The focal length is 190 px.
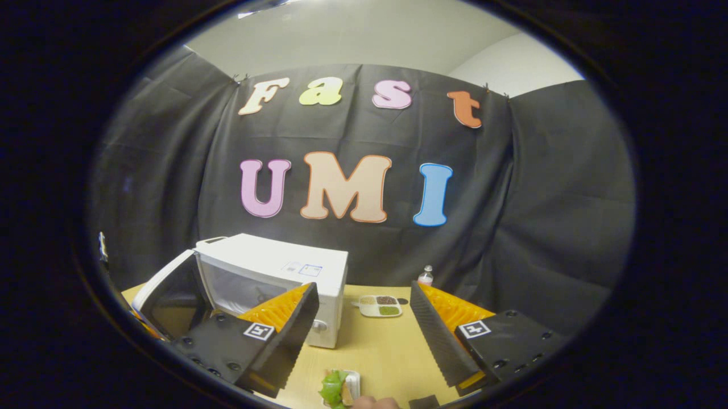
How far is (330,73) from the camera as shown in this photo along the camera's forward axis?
749mm

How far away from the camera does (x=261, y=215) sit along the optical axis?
79.7cm

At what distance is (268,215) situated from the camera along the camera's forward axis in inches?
31.40

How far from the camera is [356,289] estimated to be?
30.25 inches

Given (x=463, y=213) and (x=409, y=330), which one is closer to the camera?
(x=409, y=330)

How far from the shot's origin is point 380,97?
0.76m

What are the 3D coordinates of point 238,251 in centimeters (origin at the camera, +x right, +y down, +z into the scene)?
(-37.9, 14.7, 43.6)

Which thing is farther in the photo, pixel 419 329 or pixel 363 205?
pixel 363 205

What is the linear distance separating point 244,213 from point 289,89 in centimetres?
81.8

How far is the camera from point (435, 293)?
11.7 cm

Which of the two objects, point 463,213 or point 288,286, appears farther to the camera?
point 463,213

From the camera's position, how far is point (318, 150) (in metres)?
0.77

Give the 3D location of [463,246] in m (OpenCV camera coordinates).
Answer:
(0.500, 0.219, 0.811)

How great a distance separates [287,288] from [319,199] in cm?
50.4

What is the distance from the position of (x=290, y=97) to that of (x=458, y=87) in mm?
973

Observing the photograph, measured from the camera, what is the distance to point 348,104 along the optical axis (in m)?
0.76

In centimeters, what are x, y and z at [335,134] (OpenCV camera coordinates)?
(-13.4, -38.3, 76.5)

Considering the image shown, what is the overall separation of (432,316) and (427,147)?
0.83m

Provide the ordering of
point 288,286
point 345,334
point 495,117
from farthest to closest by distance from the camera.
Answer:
point 495,117 > point 345,334 > point 288,286

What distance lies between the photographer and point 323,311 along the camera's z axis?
330 mm

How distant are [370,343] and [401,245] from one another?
0.51 m

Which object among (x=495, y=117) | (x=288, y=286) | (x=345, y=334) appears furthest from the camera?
(x=495, y=117)

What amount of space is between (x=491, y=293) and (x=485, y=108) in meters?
1.22
